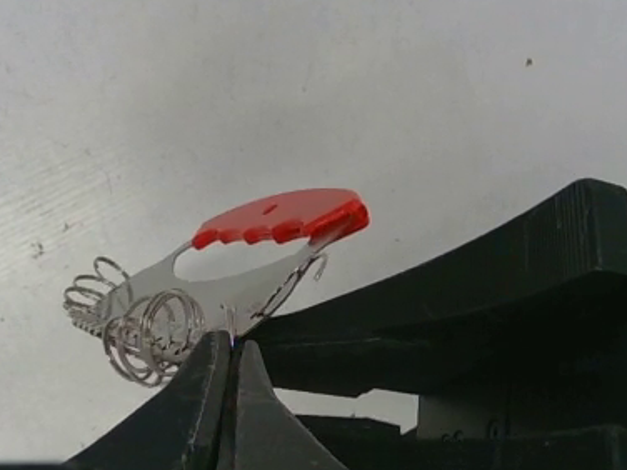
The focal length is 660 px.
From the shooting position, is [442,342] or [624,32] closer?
[442,342]

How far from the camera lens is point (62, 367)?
0.465m

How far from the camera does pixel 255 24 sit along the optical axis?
0.518 metres

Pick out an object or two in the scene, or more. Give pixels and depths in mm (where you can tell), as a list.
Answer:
- white table (55,69): 470 mm
- keyring (252,295)

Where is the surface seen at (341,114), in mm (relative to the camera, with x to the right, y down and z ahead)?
(21, -96, 538)

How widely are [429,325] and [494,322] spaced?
0.048ft

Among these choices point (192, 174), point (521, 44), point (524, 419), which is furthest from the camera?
point (521, 44)

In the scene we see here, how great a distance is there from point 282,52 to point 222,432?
46.6cm

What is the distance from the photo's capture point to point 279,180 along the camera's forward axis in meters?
0.521

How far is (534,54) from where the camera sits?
23.37 inches

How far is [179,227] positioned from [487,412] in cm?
36.8

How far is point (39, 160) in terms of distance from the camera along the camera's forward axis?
1.525ft

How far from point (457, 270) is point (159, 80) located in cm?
39.0

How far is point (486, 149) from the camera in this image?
1.894 ft

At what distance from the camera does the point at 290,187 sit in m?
0.524

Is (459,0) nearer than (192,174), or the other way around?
(192,174)

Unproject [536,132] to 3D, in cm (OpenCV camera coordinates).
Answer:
(19.1, -8.8, 59.3)

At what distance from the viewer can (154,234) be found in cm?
48.8
